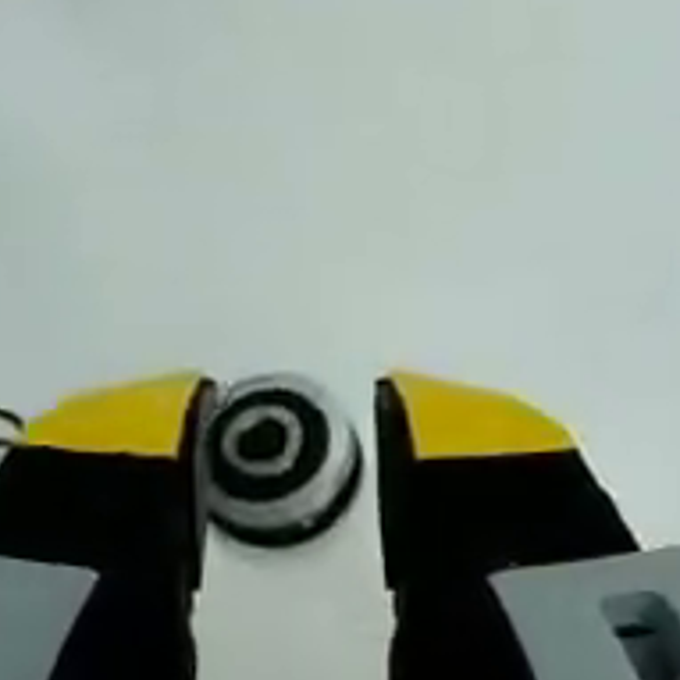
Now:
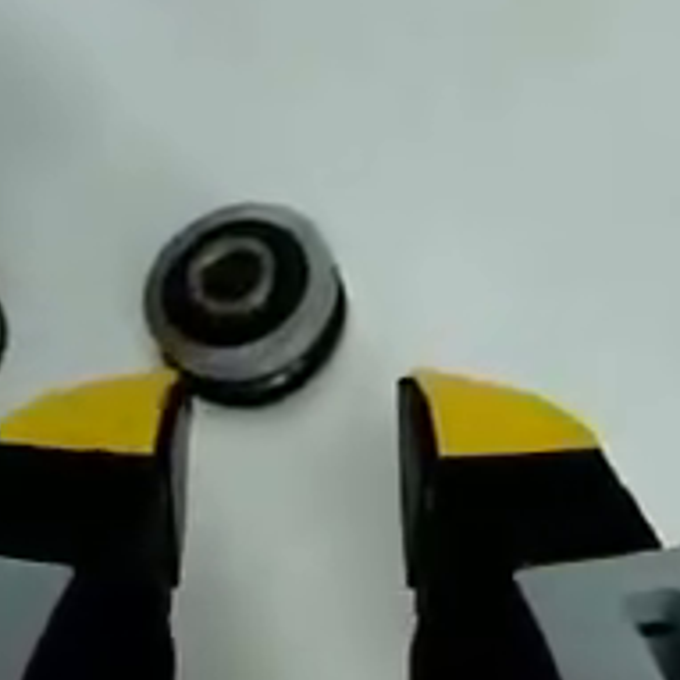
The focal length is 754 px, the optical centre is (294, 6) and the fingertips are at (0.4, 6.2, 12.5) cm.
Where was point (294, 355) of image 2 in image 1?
[318, 505]
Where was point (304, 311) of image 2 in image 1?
[327, 469]
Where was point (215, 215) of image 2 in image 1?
[243, 384]
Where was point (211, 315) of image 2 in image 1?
[247, 475]
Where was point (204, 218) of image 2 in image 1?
[234, 387]
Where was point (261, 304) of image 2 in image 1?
[289, 466]
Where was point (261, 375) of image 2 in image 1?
[289, 522]
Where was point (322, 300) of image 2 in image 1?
[342, 457]
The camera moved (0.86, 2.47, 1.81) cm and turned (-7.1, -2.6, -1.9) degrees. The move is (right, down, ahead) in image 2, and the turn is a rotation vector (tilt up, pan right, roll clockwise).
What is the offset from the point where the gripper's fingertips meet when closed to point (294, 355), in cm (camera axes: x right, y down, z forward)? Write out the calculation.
Match in image 1: (318, 505)
Lens distortion: large, but it has little effect on this depth
Corrected for the turn = (318, 505) rotated by (7.1, 2.6, 1.9) degrees = (336, 382)
Shift in x = 336 - 294 = 42 px
Pixels from centre = 336 - 294 = 42 px
Depth = (focal length × move right - pixels from centre × move ahead) / shift = (754 × 0.86 - 42 × 1.81) / 42 = (648.44 - 76.02) / 42 = 572.42 / 42 = 13.6 cm
Right of the camera ≈ 0.0 cm
Down from the camera ≈ 6.8 cm
From the fingertips = (right, down, depth) - fingertips = (0.0, 6.8, 13.6) - (0.4, 6.2, 12.5) = (-0.4, 0.6, 1.1) cm
Between the fingers? maybe
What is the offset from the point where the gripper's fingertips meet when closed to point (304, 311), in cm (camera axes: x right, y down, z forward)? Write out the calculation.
Match in image 1: (327, 469)
Lens distortion: large, but it has little effect on this depth
Corrected for the turn = (327, 469) rotated by (7.1, 2.6, 1.9) degrees = (345, 351)
Shift in x = 345 - 304 = 41 px
Pixels from centre = 345 - 294 = 51 px
Depth = (focal length × move right - pixels from centre × move ahead) / shift = (754 × 0.86 - 51 × 1.81) / 41 = (648.44 - 92.31) / 41 = 556.13 / 41 = 13.6 cm
Right of the camera ≈ 0.2 cm
Down from the camera ≈ 5.8 cm
From the fingertips = (right, down, depth) - fingertips = (0.2, 5.8, 13.6) - (0.4, 6.2, 12.5) = (-0.2, -0.4, 1.1) cm
Between the fingers? maybe
